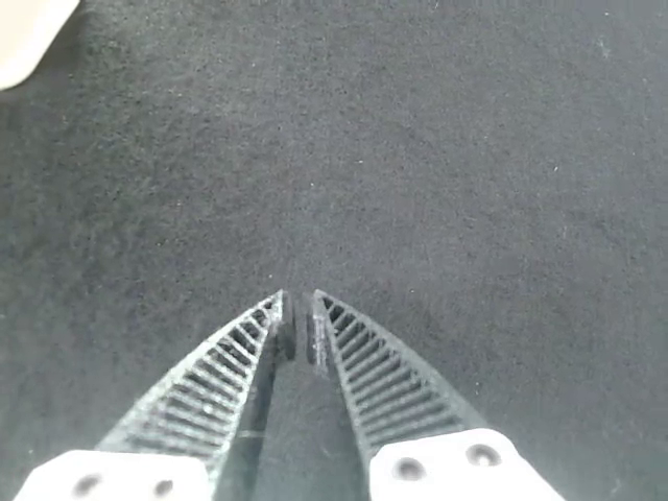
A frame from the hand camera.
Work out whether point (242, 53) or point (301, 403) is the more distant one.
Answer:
point (242, 53)
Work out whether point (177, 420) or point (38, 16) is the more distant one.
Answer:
point (38, 16)
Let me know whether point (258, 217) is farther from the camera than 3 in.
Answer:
Yes.
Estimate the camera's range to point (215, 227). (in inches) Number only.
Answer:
7.1
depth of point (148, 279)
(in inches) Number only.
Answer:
6.7
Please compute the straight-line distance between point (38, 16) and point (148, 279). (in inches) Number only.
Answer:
4.4
